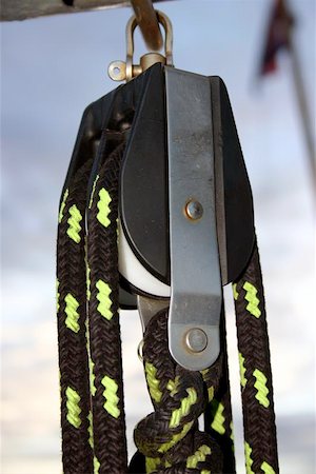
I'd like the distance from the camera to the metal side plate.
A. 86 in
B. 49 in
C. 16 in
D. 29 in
C
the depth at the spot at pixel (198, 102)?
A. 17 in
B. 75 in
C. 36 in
A
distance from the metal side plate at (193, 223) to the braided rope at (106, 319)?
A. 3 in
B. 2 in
B
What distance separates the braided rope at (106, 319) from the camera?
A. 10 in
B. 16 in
B
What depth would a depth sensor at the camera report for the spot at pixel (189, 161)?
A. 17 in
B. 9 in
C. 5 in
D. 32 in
A
